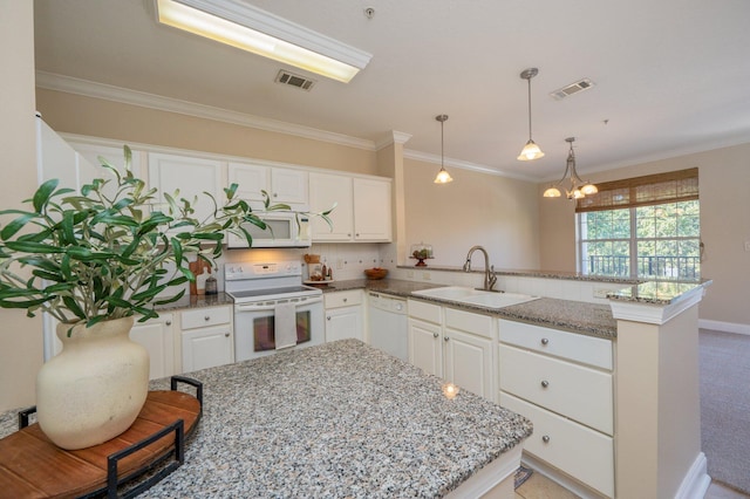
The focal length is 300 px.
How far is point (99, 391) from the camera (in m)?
0.534
